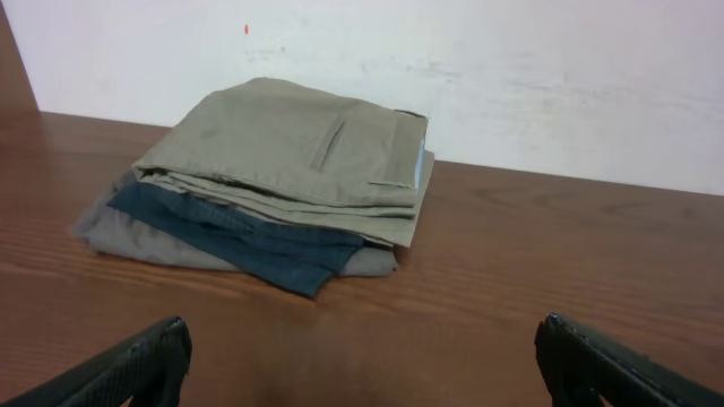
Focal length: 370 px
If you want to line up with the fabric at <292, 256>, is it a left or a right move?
left

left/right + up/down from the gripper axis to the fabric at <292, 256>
left 6.6cm, then down 11.8cm

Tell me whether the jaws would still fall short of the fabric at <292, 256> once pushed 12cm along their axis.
yes

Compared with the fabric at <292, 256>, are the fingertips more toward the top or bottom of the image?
bottom

